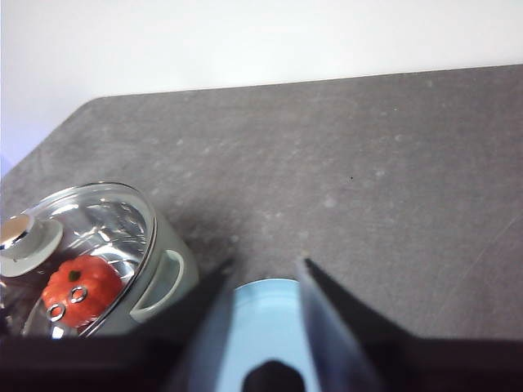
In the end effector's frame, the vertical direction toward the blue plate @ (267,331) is down.
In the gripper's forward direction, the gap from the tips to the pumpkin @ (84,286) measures 8.7 inches.
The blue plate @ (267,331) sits 12.4 inches from the gripper's fingertips.
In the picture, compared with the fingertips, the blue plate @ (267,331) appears lower.
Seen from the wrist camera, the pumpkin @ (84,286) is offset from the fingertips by 7.7 inches left.
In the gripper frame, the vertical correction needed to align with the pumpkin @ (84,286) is 6.4 inches down.
